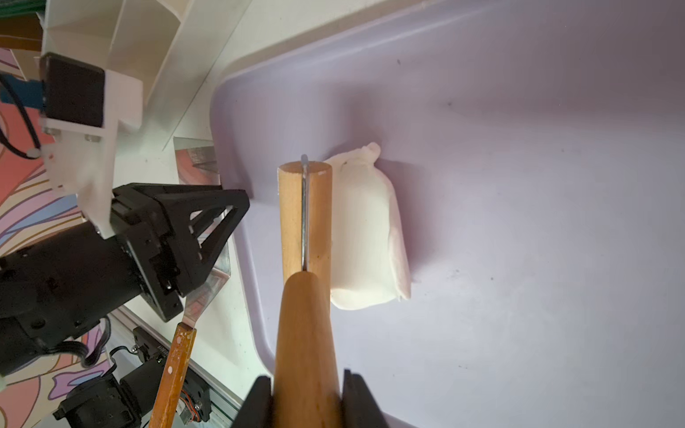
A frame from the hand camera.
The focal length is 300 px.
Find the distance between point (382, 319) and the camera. 223 mm.
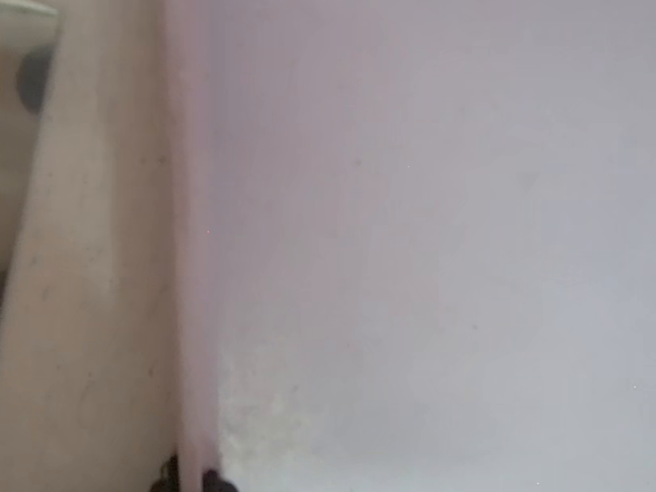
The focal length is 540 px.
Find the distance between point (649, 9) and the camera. 113 mm.
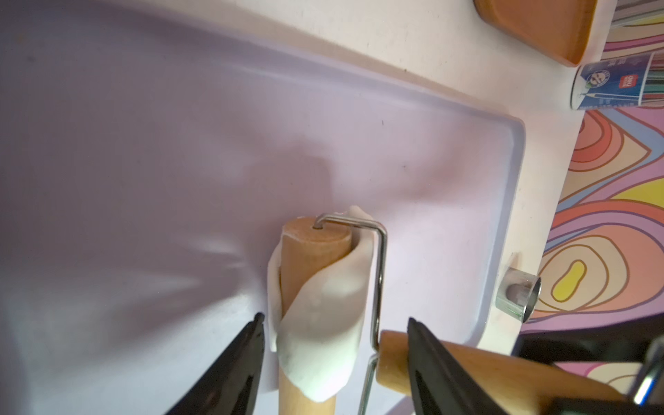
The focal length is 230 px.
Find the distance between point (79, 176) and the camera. 74 mm.
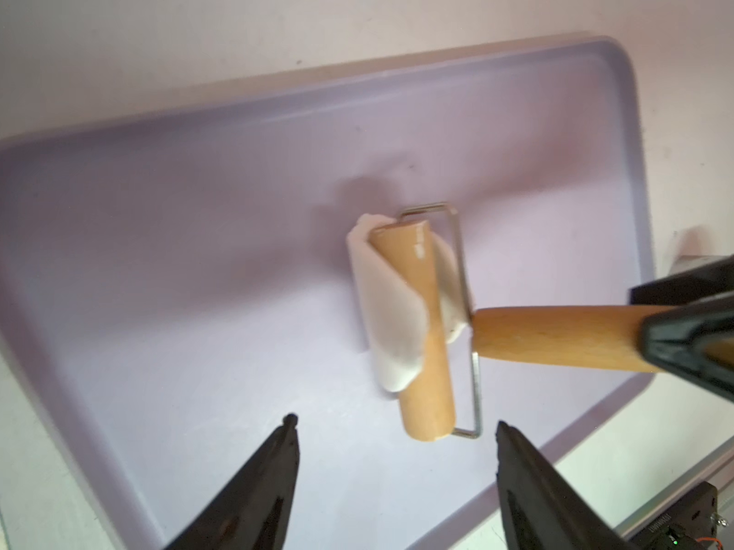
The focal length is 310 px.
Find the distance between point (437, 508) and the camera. 207 mm.
